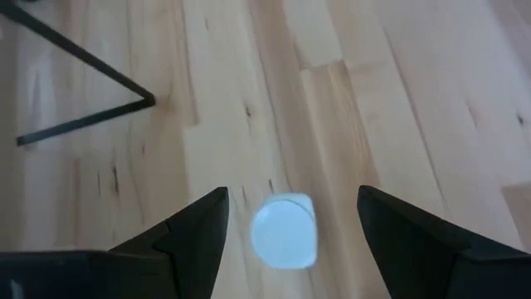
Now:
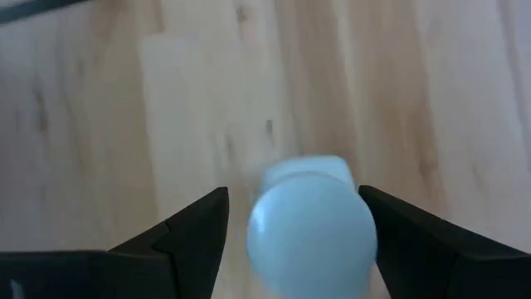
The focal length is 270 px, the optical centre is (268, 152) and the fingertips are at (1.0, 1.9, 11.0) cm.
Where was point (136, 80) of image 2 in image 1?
[180, 155]
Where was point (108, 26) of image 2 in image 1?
[162, 122]
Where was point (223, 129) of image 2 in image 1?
[239, 183]
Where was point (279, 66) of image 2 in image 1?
[274, 142]
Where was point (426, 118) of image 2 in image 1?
[373, 172]
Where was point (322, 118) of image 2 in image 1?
[304, 174]
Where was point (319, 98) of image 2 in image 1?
[301, 161]
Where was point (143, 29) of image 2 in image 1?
[184, 123]
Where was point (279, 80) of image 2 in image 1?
[274, 152]
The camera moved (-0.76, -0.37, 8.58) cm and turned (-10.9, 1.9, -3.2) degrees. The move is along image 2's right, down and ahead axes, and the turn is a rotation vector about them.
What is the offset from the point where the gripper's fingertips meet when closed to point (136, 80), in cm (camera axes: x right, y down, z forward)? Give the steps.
Same point in image 1: (180, 155)
Lens distortion: small
With the camera's turn undone = (180, 155) rotated by (10.9, -1.9, 3.2) degrees = (170, 97)
Disparity in x = 170 - 136 = 34 px
Pixels from centre = 170 - 268 = -98 px
Depth = (focal length * move right - pixels from centre * move ahead) / disparity = (270 * (-0.76) - (-98) * 8.58) / 34 = (-205.2 - (-840.84)) / 34 = 635.64 / 34 = 18.7 cm
Right of the camera = (x - centre x) * depth / focal length = (136 - 268) * 18.7 / 270 = -9.1 cm
Down from the camera = (y - centre y) * depth / focal length = (80 - 152) * 18.7 / 270 = -5.0 cm
Offset = (right, down, depth) - fingertips = (-9.1, -5.0, 18.7) - (1.0, 1.9, 11.0) = (-10.1, -6.9, 7.7) cm
Between the fingers? no
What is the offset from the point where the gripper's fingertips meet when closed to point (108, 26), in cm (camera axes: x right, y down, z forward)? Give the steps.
Same point in image 1: (162, 122)
Lens distortion: small
With the camera's turn undone = (162, 122) rotated by (10.9, -1.9, 3.2) degrees = (150, 61)
Disparity in x = 150 - 108 = 42 px
Pixels from centre = 150 - 268 = -118 px
Depth = (focal length * move right - pixels from centre * move ahead) / disparity = (270 * (-0.76) - (-118) * 8.58) / 42 = (-205.2 - (-1012.44)) / 42 = 807.24 / 42 = 19.2 cm
Right of the camera: about -11.5 cm
Down from the camera: about -9.1 cm
Offset = (right, down, depth) - fingertips = (-11.5, -9.1, 19.2) - (1.0, 1.9, 11.0) = (-12.5, -11.0, 8.2) cm
Between the fingers? no
